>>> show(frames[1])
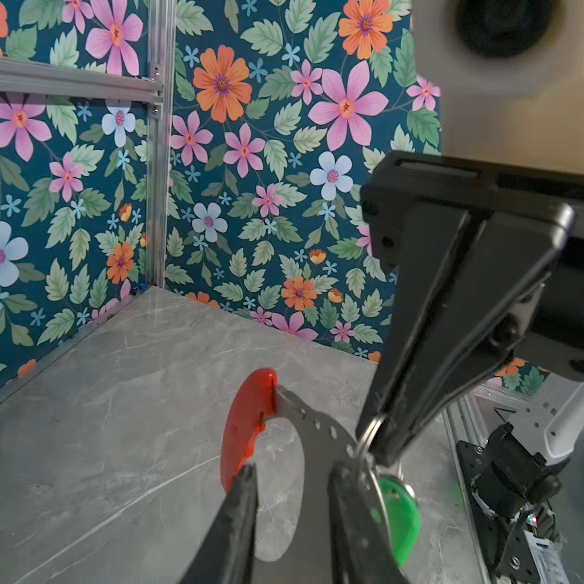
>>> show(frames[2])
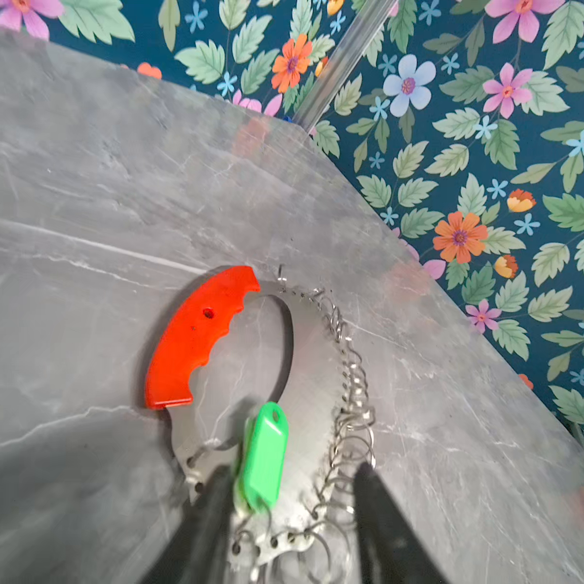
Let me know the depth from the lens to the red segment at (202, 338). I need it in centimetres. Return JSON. {"result_cm": 17.7}
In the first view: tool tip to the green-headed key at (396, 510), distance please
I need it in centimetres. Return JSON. {"result_cm": 4.0}
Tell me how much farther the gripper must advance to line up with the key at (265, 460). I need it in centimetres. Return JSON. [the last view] {"result_cm": 4.2}
